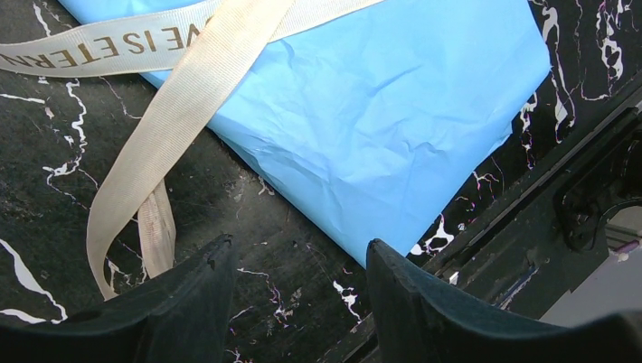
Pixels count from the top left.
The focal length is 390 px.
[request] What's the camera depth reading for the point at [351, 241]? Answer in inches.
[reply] 9.0 inches
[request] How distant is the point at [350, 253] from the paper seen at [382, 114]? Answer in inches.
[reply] 3.4 inches
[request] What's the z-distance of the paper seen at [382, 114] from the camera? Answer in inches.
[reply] 8.0 inches
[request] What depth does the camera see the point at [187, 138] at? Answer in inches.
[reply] 7.2 inches
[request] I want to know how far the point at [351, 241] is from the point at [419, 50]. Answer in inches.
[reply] 4.4 inches
